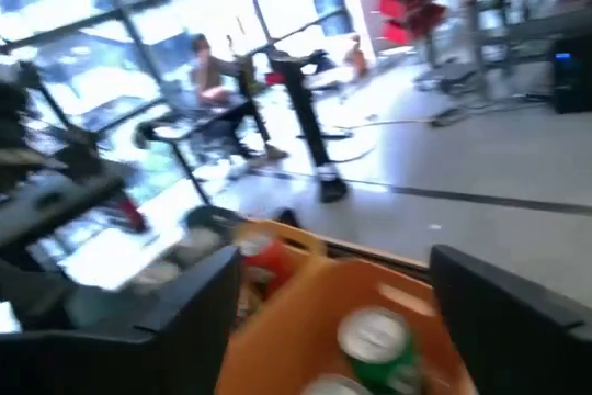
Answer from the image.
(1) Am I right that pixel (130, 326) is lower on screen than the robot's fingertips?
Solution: Yes.
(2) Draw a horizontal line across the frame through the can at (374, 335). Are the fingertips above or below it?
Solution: In the frame, the fingertips are above the can at (374, 335).
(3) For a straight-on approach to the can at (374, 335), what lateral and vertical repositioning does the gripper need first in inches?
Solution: Correction is 1.8 inches right and 6.4 inches down.
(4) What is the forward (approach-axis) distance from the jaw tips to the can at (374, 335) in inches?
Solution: 5.9 inches.
